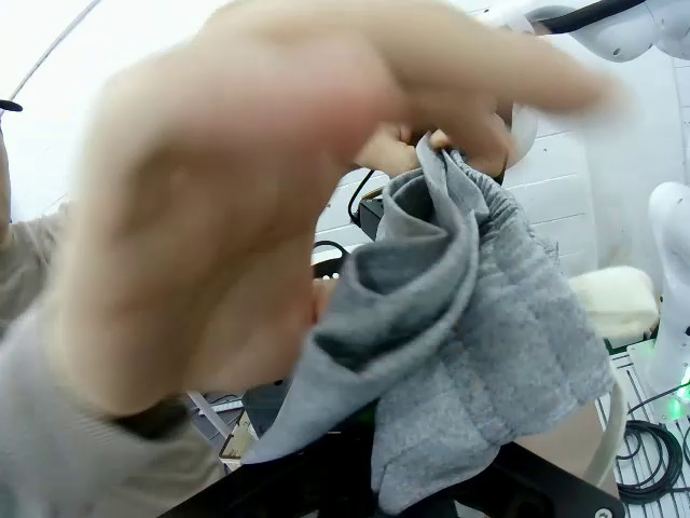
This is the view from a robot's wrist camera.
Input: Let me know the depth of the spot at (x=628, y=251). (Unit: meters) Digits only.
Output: 1.54
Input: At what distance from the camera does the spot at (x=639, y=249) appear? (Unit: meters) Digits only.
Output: 1.52
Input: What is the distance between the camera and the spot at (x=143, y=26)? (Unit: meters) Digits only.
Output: 1.58
